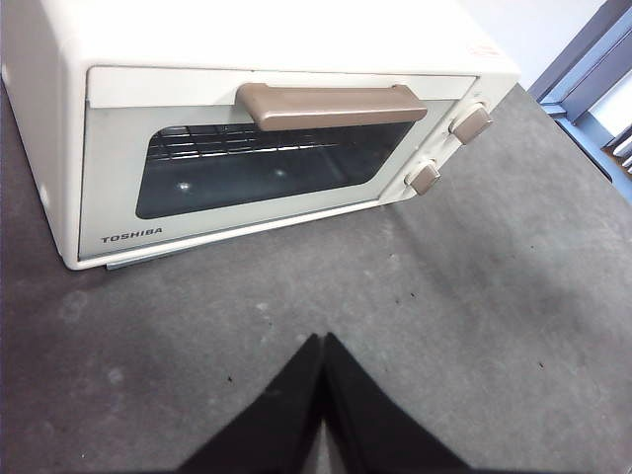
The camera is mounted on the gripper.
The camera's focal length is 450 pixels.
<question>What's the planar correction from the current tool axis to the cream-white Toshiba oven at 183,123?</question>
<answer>Go 7.9 cm to the left and 4.3 cm up.</answer>
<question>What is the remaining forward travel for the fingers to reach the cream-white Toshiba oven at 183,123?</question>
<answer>Roughly 15.1 cm.</answer>
